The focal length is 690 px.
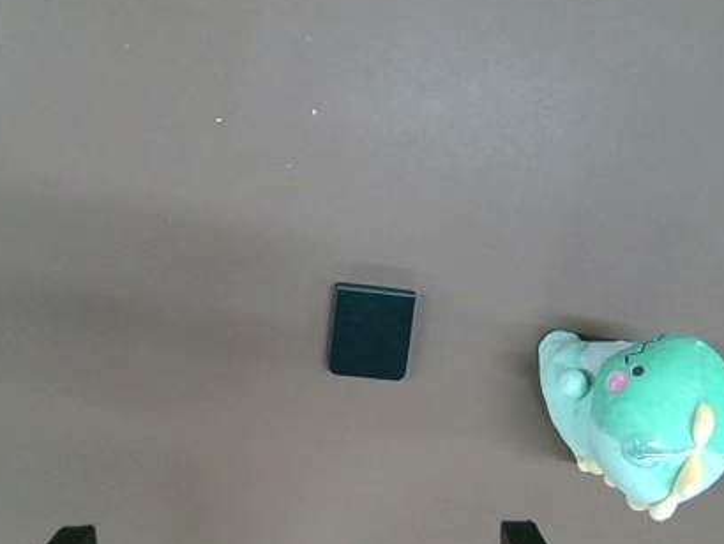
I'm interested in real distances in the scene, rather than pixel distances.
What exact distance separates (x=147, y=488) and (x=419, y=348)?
0.297 metres

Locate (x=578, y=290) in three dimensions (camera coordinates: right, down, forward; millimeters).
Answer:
(196, 17, 626)

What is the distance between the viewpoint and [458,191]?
1.995ft

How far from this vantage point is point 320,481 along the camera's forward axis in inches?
25.76

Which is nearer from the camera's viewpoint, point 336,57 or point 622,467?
point 622,467

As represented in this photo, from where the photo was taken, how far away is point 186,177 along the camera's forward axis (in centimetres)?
60.1

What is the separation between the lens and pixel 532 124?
599 mm

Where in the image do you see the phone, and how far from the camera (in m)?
[371, 332], 0.619 m

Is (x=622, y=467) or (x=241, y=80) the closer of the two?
(x=622, y=467)

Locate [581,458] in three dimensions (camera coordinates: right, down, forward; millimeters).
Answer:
(195, 166, 606)

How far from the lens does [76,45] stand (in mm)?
579

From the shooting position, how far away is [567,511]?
0.665m

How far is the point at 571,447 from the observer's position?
2.000 ft

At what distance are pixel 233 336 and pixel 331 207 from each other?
0.149 meters

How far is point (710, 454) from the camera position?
46.2 cm

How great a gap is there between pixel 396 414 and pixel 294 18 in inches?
14.38

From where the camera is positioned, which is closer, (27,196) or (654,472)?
(654,472)

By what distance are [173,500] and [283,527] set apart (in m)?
0.110
